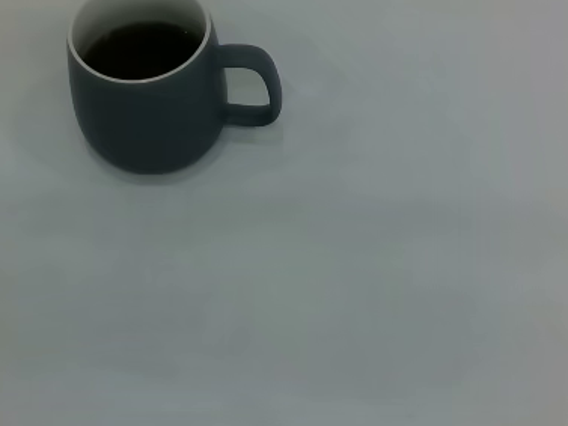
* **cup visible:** yes
